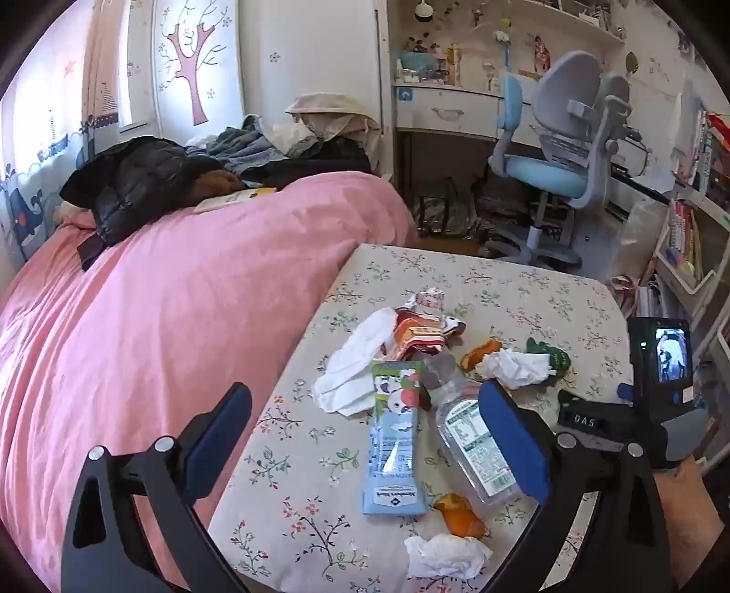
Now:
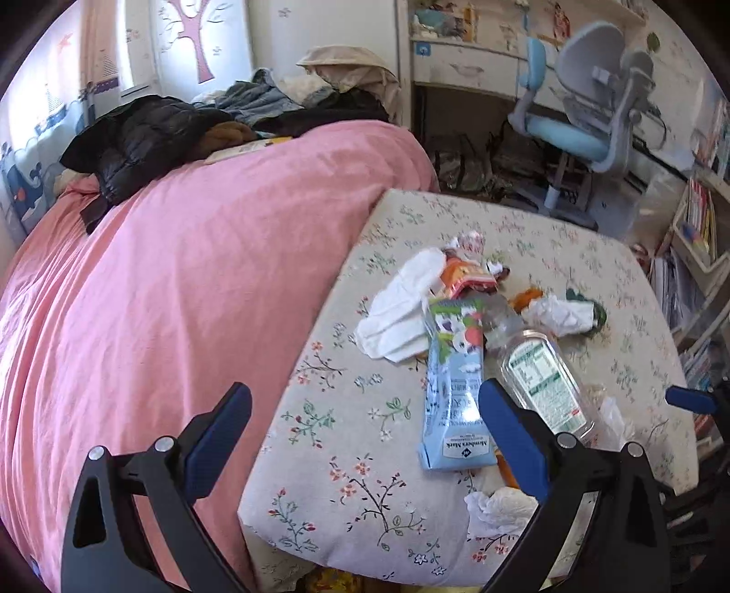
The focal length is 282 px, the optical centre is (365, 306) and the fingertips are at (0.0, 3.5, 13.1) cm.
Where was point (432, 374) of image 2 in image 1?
[374, 429]
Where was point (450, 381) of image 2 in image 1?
[382, 438]
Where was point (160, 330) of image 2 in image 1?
[144, 375]
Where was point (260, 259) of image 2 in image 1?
[232, 316]
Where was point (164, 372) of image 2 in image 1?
[146, 412]
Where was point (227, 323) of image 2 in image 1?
[200, 375]
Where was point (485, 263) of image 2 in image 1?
[443, 318]
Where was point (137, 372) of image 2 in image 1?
[123, 409]
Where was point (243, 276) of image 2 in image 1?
[216, 332]
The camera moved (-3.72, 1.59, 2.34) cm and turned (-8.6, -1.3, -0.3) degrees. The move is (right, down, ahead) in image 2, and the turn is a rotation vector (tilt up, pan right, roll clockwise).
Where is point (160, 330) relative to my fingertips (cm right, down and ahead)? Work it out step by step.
Same point in image 1: (144, 375)
Lens distortion: too large to triangulate
Depth by eye: about 20.7 cm
Right of the camera: about -18.8 cm
Down from the camera: about 2.2 cm
Offset = (right, down, depth) - fingertips = (-18.8, 2.2, 20.7) - (0.0, 3.5, 13.1) = (-18.8, -1.3, 7.6) cm
Would the fingertips close on that exact spot? no
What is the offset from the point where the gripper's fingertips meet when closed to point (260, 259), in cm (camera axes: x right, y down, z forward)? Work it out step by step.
Same point in image 1: (232, 316)
Lens distortion: too large to triangulate
Depth by eye: about 27.8 cm
Right of the camera: about -10.9 cm
Down from the camera: about -4.9 cm
Offset = (right, down, depth) - fingertips = (-10.9, -4.9, 27.8) - (0.0, 3.5, 13.1) = (-10.9, -8.4, 14.7) cm
Would the fingertips close on that exact spot? no
